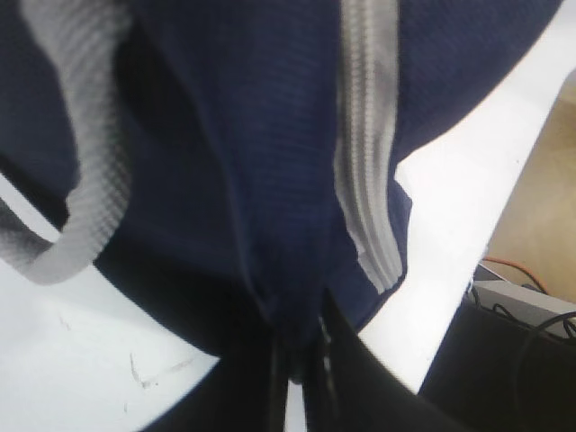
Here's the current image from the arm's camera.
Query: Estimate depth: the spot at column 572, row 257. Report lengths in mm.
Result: Maybe 1078 mm.
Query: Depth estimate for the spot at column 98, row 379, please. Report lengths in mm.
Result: 251 mm from the camera.
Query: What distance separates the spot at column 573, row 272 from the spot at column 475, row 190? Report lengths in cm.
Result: It's about 97.4 cm.
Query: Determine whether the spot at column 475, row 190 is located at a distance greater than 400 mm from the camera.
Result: No.
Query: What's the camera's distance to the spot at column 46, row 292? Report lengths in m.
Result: That's 0.254 m.
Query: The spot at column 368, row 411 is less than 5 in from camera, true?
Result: Yes.
